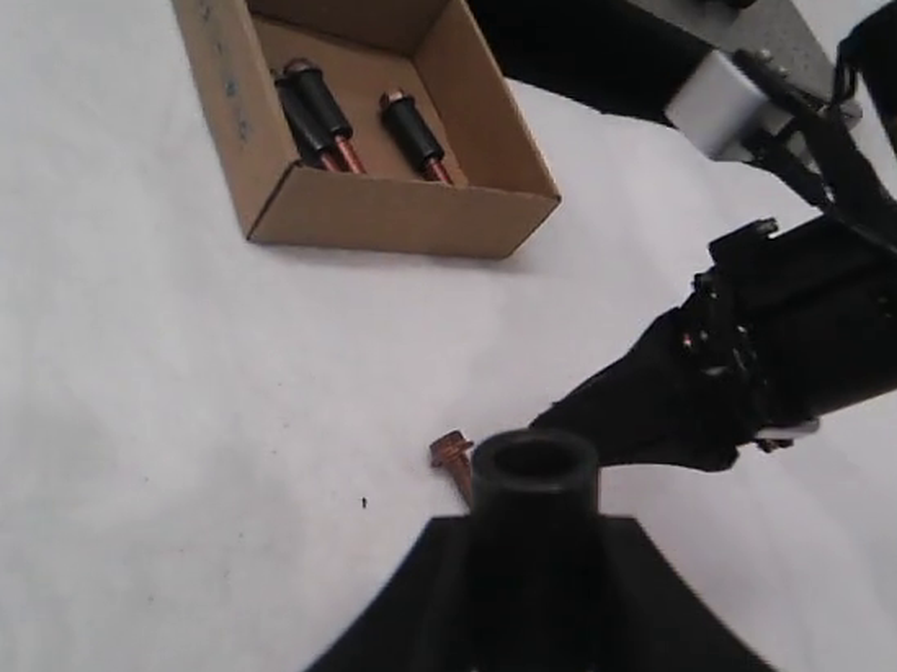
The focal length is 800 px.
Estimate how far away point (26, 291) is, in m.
0.271
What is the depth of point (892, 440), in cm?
59.9
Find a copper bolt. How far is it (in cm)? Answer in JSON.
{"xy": [448, 450], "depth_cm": 32.7}
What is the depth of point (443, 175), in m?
0.428
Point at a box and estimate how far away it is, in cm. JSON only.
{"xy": [376, 48], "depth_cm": 46.6}
